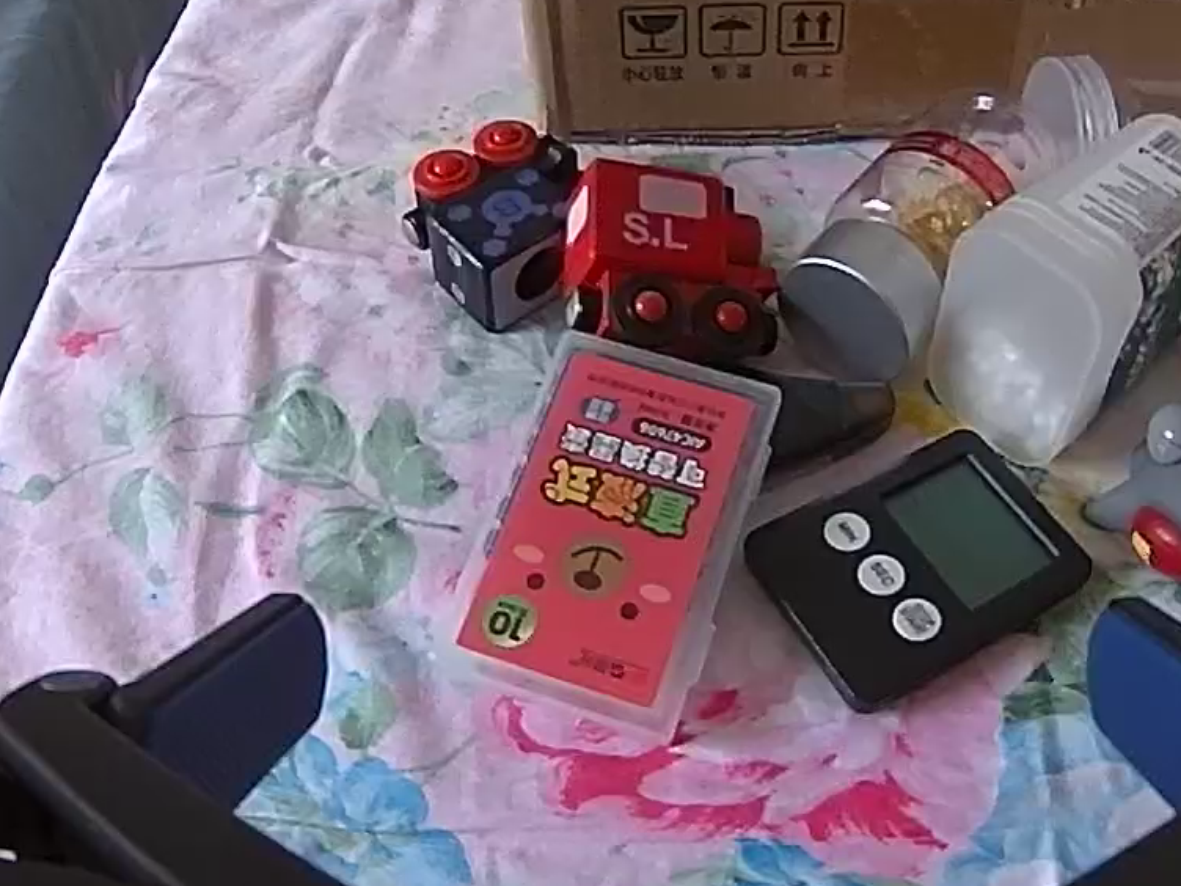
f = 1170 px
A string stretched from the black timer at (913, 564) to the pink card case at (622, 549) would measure 7 cm.
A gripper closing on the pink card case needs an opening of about 5 cm.
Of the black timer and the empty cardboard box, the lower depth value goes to the black timer.
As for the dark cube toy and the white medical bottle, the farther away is the dark cube toy.
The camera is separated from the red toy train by 29 cm.
